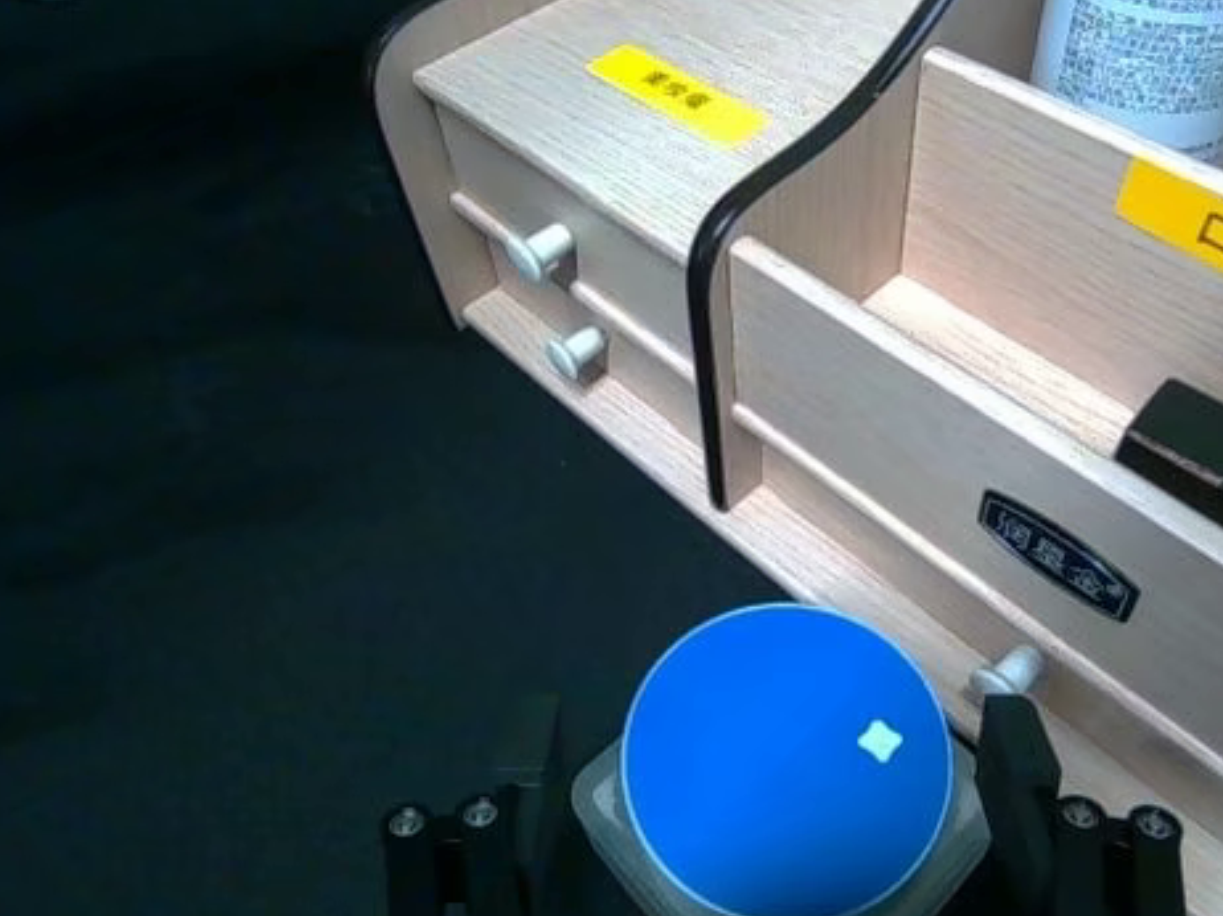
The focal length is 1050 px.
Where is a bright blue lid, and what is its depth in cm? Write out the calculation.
Location: (787, 763)
Opposite edges: (623, 763), (951, 763)
Apparent size = 951 − 623 = 328 px
Actual size ≈ 5.3 cm
Depth = focal length × actual size / apparent size = 1050 × 5.3 / 328 = 17.0 cm
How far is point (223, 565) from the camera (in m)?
0.265
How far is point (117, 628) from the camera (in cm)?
25.4
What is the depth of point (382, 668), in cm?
24.3
